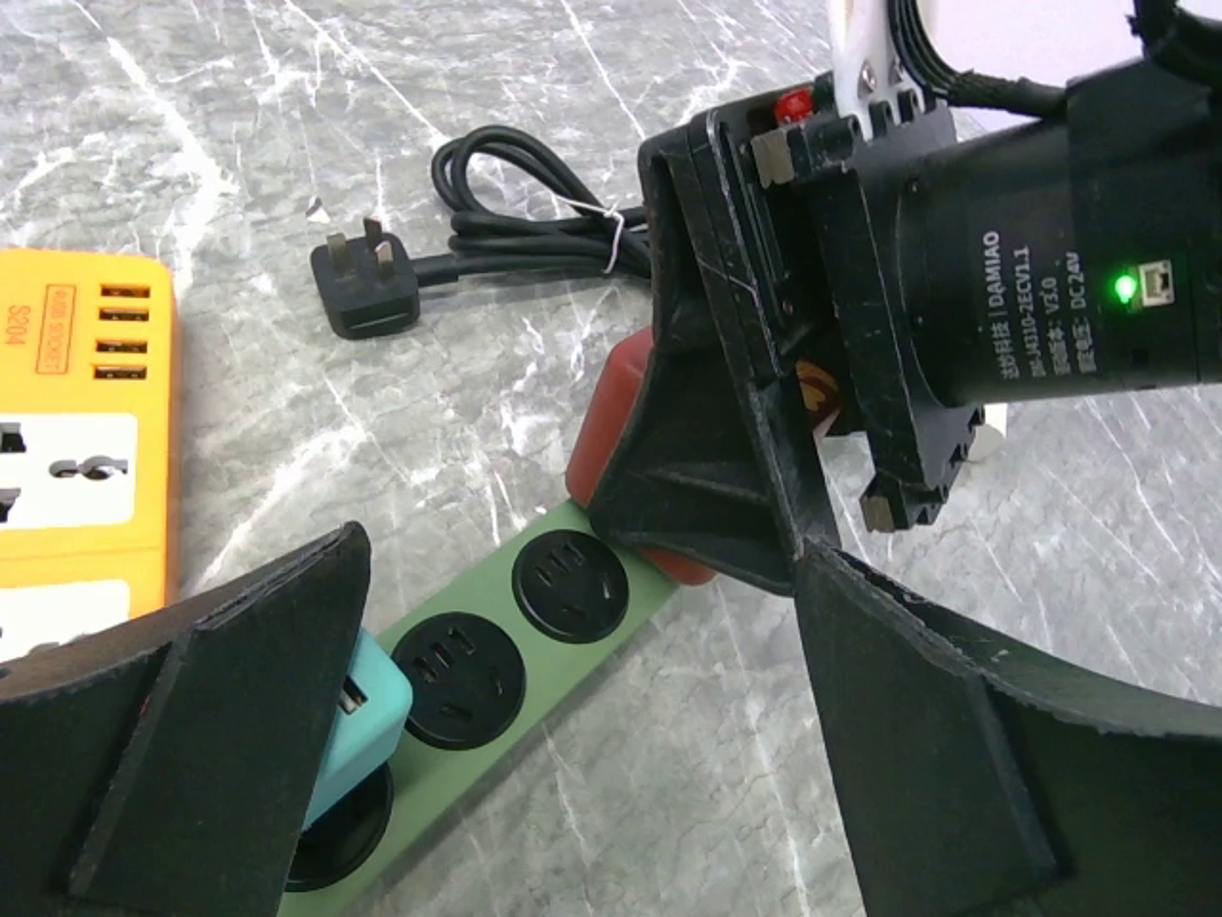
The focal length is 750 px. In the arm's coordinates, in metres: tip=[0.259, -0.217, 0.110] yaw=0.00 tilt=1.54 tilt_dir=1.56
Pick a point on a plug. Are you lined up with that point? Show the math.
Plug: at (367, 277)
Where the gripper would land, going straight down: (495, 675)
Error right in the picture ≈ -0.063 m
Error up in the picture ≈ 0.143 m
Picture right, in the arm's axes = (cos(yaw), sin(yaw)) = (cos(0.00), sin(0.00)) = (1.000, 0.000)
Picture up, in the arm's axes = (-sin(yaw), cos(yaw)) = (0.000, 1.000)
Move = error right * picture right + error up * picture up = -0.063 * (1.000, 0.000) + 0.143 * (0.000, 1.000) = (-0.063, 0.143) m
Target = tip + move = (0.259, -0.217) + (-0.063, 0.143) = (0.196, -0.074) m
Length of the move = sqrt((-0.063)^2 + 0.143^2) = 0.156 m
Lined up (within 0.02 m)? 0.156 >= 0.02, so no
